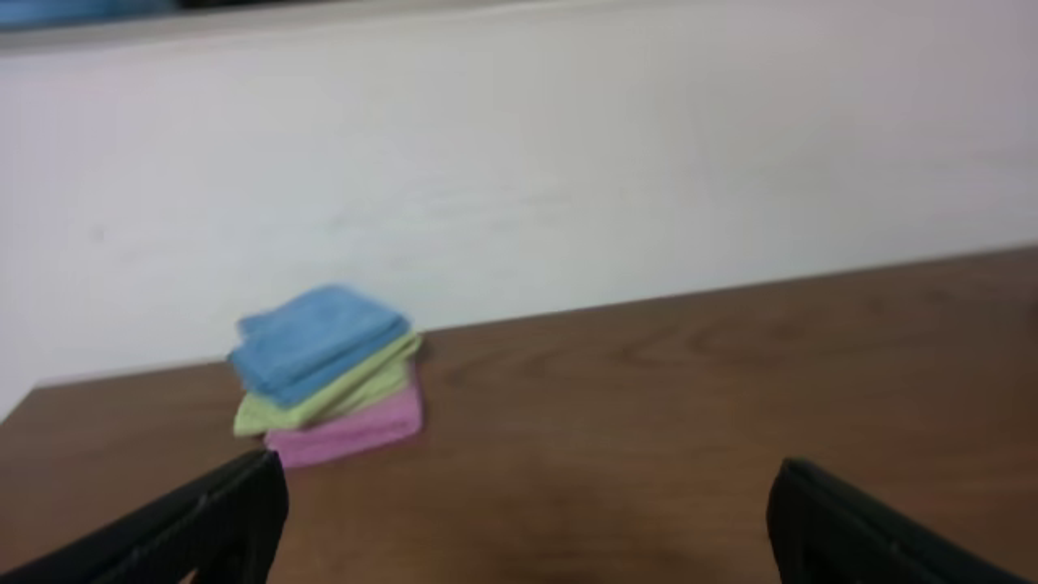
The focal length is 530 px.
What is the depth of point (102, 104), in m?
0.566
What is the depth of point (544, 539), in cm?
43.9
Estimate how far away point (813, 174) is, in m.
0.694
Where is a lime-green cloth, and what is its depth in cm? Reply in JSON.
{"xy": [377, 378], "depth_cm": 55.8}
